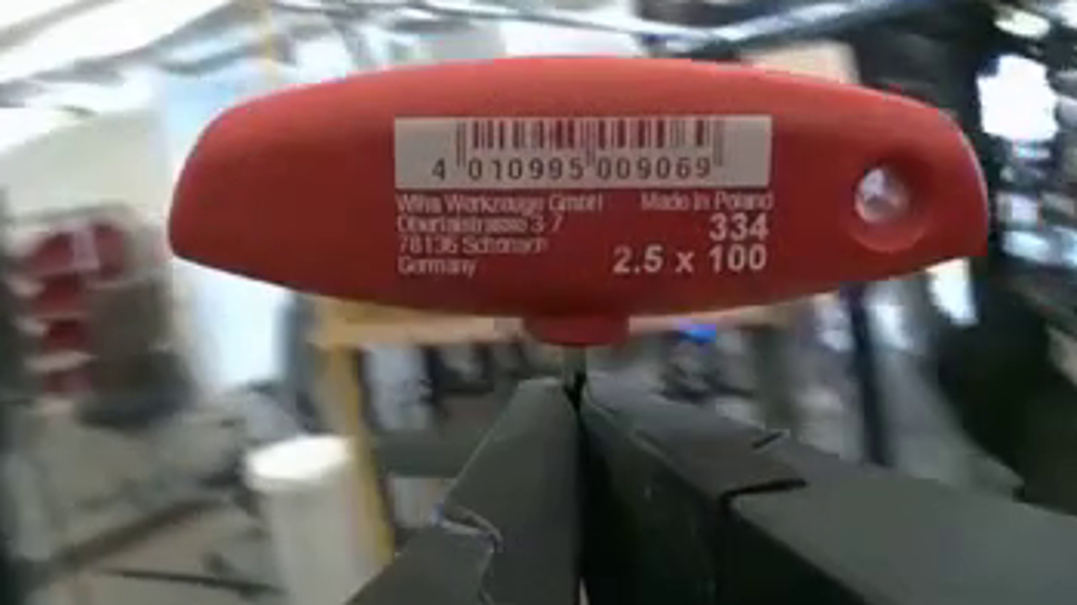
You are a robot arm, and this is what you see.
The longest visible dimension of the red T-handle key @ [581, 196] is 8.3 centimetres.
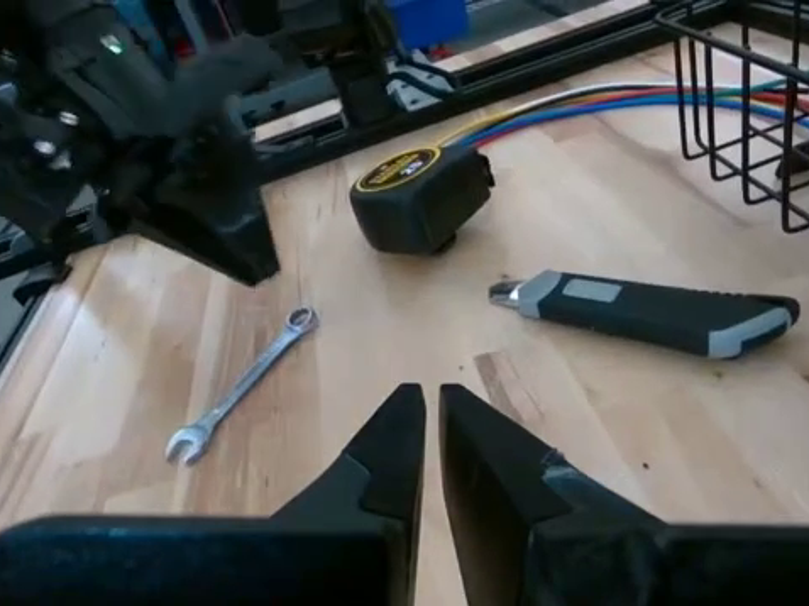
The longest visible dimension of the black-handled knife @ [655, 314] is 14.7 centimetres.
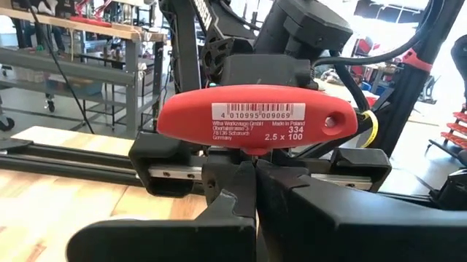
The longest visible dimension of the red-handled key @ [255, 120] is 7.6 centimetres.
